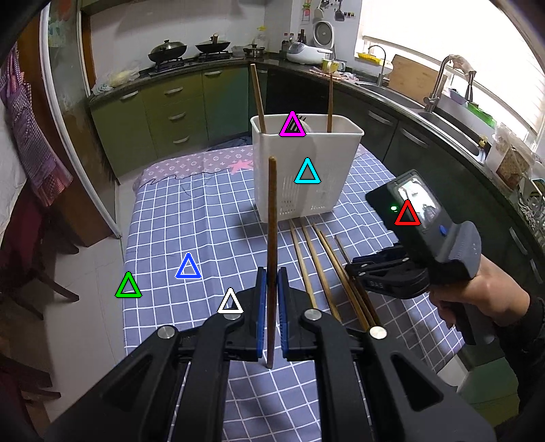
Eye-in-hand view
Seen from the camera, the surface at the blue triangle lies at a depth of 28.1 cm.
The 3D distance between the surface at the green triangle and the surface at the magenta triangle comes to 33.2 cm.
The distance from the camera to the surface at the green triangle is 24.9 cm.
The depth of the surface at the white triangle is 25.4 cm.
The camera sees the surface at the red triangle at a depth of 14.6 cm.
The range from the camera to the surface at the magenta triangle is 26.6 cm.
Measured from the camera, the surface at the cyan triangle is 26.7 cm away.
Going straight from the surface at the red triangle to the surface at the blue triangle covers 27.6 cm.
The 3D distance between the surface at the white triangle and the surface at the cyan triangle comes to 19.6 cm.
